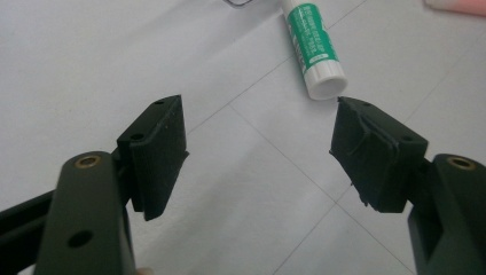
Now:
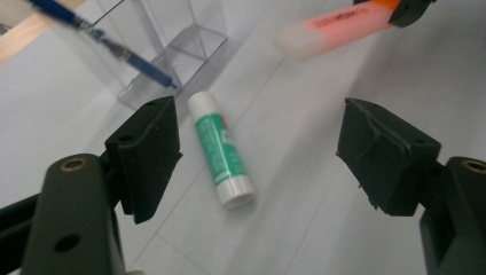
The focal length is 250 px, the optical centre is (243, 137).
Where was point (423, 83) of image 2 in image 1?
out of view
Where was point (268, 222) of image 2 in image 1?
hidden
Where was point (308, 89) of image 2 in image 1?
[406, 19]
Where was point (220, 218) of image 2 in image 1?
[298, 107]
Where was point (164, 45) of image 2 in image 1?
out of view
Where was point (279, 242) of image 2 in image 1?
hidden
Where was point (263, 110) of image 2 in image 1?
[354, 26]
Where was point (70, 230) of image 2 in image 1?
on the gripper
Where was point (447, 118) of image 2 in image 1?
out of view
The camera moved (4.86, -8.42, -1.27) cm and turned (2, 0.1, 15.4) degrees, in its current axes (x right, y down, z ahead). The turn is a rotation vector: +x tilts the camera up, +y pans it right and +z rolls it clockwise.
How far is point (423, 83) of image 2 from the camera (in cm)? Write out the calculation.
Match in image 1: out of view, so can't triangulate
Depth by eye ≈ 22.1 cm
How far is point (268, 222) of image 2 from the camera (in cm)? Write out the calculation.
Match in image 1: hidden, so can't triangulate
Depth by eye ≈ 17.9 cm
